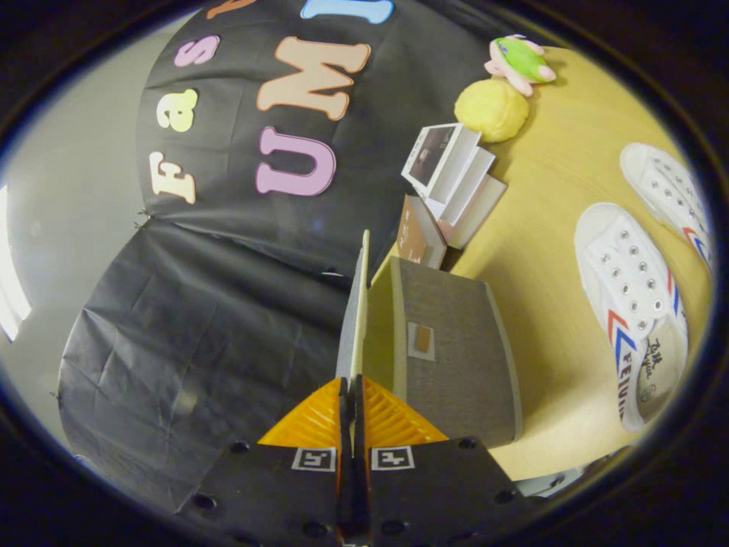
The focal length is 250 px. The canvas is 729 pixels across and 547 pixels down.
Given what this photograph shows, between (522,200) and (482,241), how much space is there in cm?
11.1

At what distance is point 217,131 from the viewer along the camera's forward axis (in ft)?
2.19

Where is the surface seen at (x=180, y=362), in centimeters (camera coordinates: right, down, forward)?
(-69.4, 37.7, 69.3)

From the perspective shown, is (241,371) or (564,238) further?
(241,371)

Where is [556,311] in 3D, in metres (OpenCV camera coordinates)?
(0.220, 0.047, 0.219)

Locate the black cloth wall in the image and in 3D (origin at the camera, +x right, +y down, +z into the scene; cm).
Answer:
[204, 304], at (-65.0, 13.8, 86.0)

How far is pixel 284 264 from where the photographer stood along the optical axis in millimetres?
1079

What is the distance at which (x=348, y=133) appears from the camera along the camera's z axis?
0.70 metres

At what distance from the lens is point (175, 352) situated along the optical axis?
2.315 feet

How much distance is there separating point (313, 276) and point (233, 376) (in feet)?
1.94

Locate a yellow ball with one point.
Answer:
(492, 111)

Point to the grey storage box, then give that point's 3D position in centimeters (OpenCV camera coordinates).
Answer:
(455, 349), at (9.3, 8.7, 23.2)

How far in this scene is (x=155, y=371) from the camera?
62.5 cm

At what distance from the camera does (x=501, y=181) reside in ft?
1.20

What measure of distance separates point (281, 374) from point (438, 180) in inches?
33.32

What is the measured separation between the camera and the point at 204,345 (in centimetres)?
76.9

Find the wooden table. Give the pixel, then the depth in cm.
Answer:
(546, 197), 26.5 cm

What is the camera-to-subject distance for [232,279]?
38.25 inches

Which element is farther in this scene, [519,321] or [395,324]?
[519,321]

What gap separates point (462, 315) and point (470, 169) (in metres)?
0.27

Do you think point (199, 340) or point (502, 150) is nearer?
point (502, 150)
